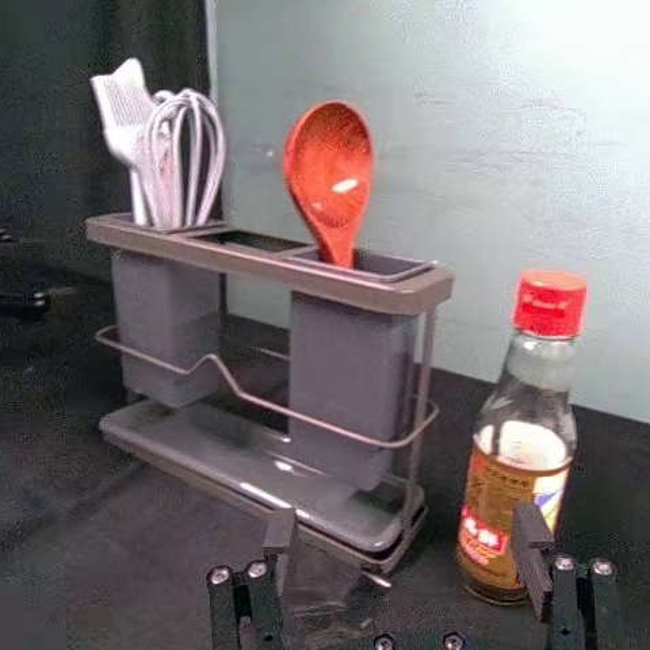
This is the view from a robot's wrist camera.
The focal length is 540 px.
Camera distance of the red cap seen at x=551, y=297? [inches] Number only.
8.9
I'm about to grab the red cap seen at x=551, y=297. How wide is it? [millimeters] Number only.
27
